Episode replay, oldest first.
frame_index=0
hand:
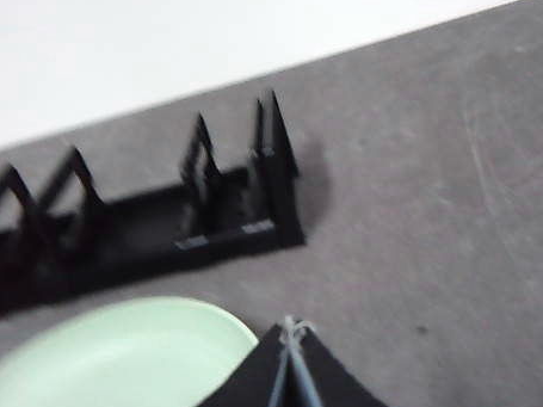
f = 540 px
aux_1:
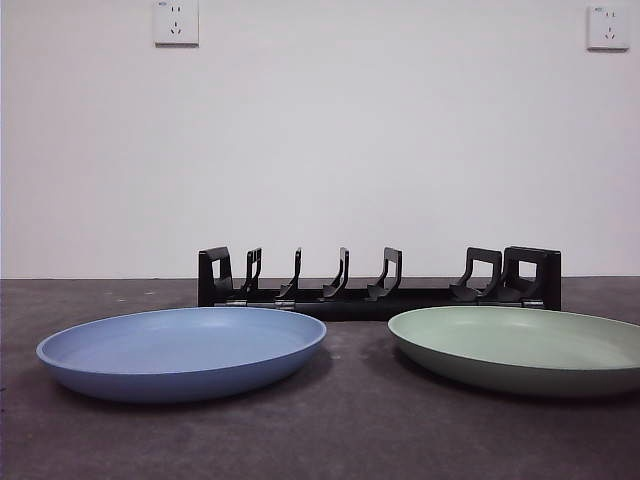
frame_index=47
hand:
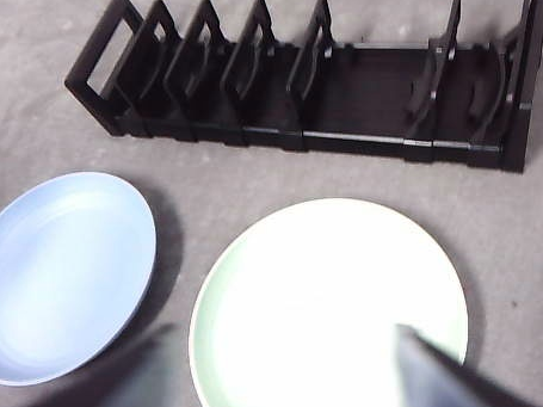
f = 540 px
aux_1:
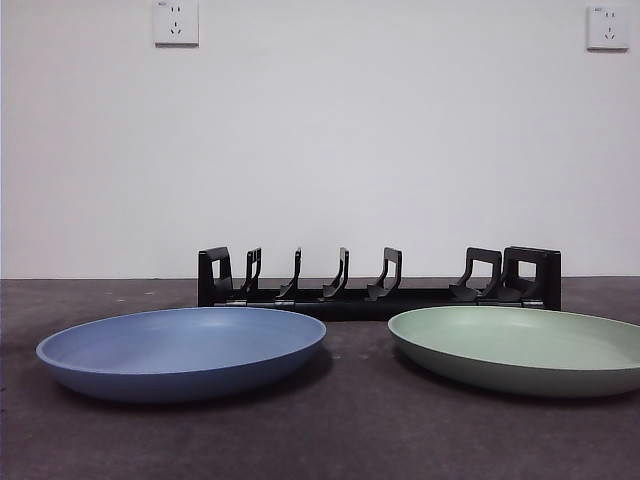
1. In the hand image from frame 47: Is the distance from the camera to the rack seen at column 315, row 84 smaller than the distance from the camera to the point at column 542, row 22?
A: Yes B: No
B
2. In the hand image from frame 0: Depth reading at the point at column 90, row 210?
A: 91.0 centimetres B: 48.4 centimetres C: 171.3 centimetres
B
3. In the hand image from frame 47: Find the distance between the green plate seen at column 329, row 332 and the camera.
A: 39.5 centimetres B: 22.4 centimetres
A
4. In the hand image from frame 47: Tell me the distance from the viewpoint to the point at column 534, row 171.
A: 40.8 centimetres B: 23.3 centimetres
A
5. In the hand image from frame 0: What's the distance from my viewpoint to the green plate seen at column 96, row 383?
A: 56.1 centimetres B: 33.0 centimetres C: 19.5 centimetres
B
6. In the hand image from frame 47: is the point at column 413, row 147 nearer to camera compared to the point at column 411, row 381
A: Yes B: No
B
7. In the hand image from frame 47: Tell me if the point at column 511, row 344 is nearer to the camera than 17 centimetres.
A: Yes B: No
B
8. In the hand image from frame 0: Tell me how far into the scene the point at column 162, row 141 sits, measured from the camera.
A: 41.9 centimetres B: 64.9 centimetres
B
